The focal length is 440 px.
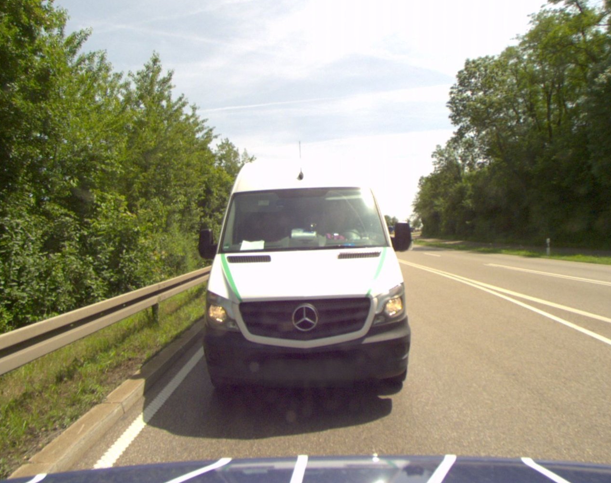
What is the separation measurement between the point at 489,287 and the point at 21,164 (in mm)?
11597

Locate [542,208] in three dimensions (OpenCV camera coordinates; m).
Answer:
(21.04, -2.90, 38.82)

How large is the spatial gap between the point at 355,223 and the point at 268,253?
3.94 feet

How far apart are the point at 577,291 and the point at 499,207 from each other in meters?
45.0

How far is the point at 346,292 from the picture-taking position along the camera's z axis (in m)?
3.77

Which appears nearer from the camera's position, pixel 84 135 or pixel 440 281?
pixel 84 135

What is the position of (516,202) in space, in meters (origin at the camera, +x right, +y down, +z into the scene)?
(21.52, -4.00, 44.48)

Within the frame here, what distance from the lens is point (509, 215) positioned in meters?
49.3

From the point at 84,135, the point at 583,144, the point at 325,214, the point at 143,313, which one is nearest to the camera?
the point at 325,214

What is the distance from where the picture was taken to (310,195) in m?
5.00

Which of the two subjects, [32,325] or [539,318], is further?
[539,318]

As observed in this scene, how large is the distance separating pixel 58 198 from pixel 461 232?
61785 mm

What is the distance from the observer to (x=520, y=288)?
38.9ft

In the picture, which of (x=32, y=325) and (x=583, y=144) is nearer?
(x=32, y=325)

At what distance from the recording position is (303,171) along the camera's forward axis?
5.48 m

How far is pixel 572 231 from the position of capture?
33407mm

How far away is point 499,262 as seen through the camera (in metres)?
21.1

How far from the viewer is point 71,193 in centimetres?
980

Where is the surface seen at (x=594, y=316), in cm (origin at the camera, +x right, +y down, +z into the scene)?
(530, 137, 803)

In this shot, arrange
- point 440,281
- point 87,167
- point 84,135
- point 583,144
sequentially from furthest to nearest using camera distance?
point 583,144 → point 440,281 → point 87,167 → point 84,135

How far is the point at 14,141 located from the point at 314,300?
682cm

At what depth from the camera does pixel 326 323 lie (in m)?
3.55

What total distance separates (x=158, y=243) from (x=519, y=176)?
40003mm
